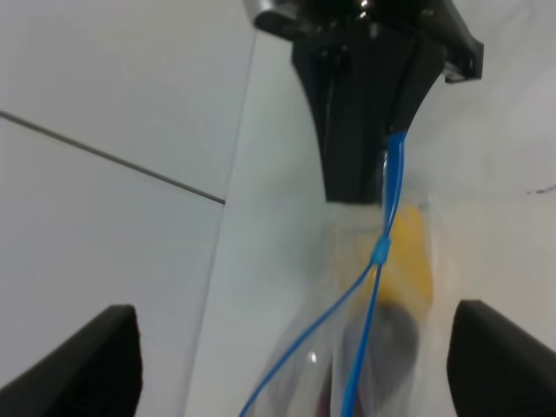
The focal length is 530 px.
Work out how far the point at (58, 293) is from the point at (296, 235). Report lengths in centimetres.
24.5 cm
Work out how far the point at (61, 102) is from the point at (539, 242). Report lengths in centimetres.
45.6 cm
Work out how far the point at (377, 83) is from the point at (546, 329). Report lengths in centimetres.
17.8 cm
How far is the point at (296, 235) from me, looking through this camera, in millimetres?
521 mm
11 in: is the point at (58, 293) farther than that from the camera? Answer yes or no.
Yes
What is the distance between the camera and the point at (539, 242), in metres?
0.323 m
